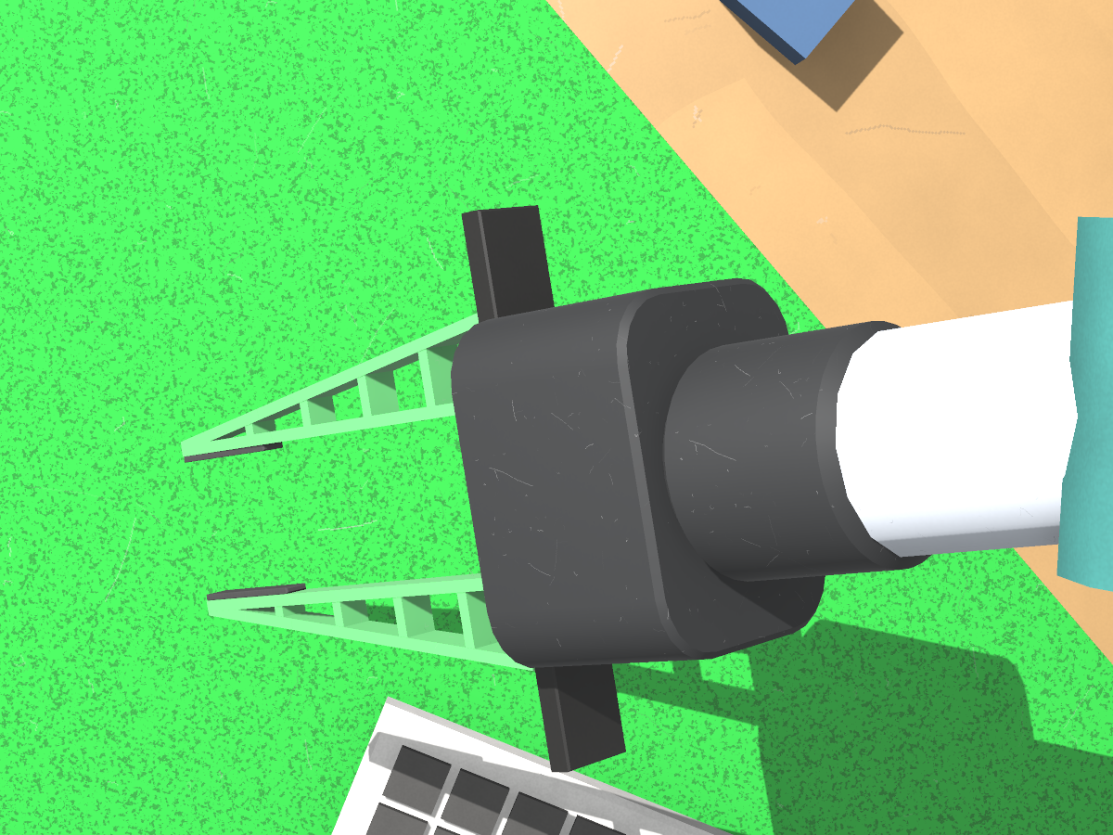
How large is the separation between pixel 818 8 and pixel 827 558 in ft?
0.863

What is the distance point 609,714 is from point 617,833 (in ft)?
0.629

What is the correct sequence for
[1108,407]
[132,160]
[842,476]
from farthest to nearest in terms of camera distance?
[132,160], [842,476], [1108,407]

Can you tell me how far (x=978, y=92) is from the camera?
0.712 m

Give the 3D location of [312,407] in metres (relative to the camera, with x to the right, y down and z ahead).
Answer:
(-0.059, -0.002, 0.574)

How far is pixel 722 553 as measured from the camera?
0.475 meters

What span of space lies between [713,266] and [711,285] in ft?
0.729

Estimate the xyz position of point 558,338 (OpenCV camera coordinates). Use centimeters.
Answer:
(0.0, -1.6, 48.6)

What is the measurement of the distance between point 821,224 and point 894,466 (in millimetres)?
284

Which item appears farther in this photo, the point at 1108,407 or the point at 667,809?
the point at 667,809

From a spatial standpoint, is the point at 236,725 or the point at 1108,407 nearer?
the point at 1108,407

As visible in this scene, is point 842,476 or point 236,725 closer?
point 842,476

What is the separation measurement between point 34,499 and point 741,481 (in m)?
0.327

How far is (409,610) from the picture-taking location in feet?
1.837

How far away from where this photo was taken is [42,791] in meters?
0.732

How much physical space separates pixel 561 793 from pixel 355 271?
6.69 inches

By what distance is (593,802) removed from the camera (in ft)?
2.354

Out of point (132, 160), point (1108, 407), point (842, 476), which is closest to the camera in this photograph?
point (1108, 407)

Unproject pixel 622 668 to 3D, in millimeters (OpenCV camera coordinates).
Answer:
(20, 77, 728)

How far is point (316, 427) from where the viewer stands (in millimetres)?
571

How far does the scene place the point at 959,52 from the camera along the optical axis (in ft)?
2.333

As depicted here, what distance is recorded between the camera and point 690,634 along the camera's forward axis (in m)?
0.479

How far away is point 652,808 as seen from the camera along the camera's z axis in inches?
28.40
